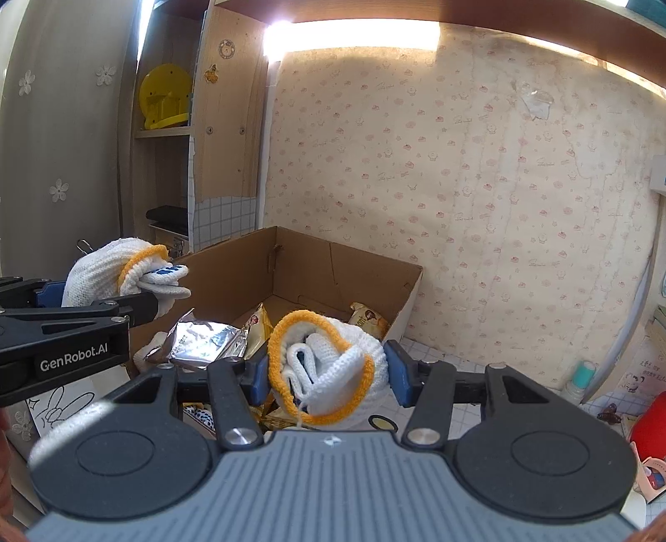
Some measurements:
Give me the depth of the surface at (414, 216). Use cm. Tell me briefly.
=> From the viewpoint of this photo, the surface at (414, 216) is 38.0 centimetres away.
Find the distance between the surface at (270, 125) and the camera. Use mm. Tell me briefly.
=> The surface at (270, 125) sits 441 millimetres from the camera.
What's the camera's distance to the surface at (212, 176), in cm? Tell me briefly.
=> Relative to the camera, the surface at (212, 176) sits at a depth of 40.3 centimetres.
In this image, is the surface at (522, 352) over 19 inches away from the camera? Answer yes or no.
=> No
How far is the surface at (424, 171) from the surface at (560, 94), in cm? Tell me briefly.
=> Measured in 3D, the distance from the surface at (424, 171) to the surface at (560, 94) is 20.3 centimetres.
